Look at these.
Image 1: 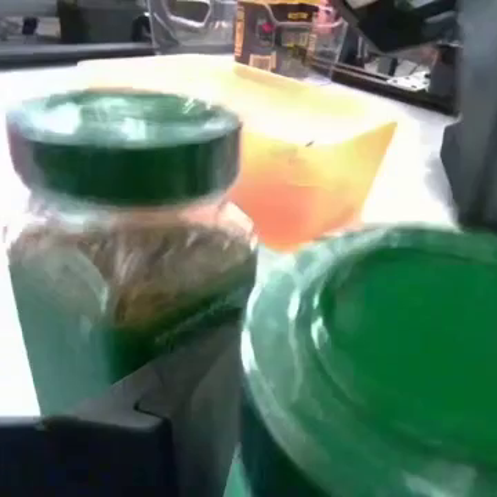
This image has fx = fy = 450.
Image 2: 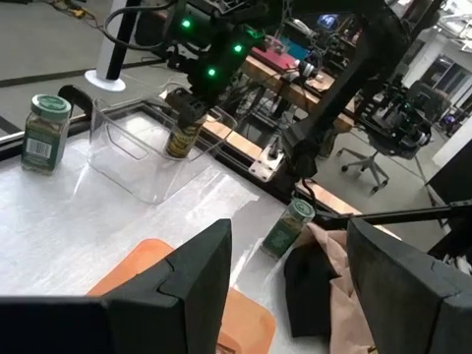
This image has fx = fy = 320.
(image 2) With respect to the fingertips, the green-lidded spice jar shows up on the left side of the frame.
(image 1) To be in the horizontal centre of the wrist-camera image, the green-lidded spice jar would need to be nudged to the right.
